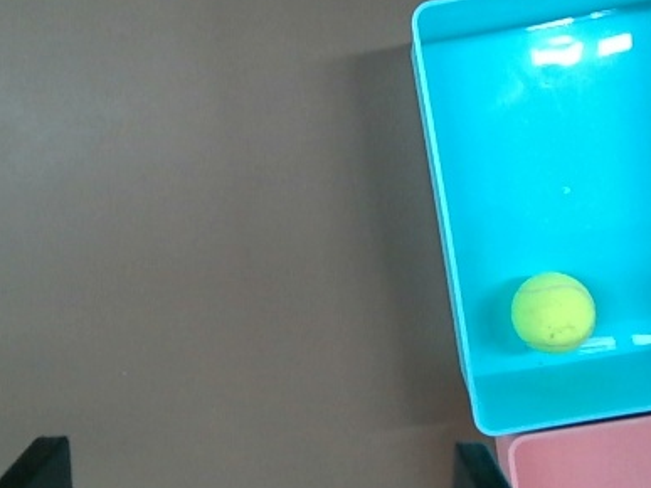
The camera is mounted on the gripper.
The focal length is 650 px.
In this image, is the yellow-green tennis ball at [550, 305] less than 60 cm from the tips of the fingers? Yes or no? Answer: yes
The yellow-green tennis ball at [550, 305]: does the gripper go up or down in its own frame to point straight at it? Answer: down
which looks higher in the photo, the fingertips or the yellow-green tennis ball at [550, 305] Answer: the yellow-green tennis ball at [550, 305]
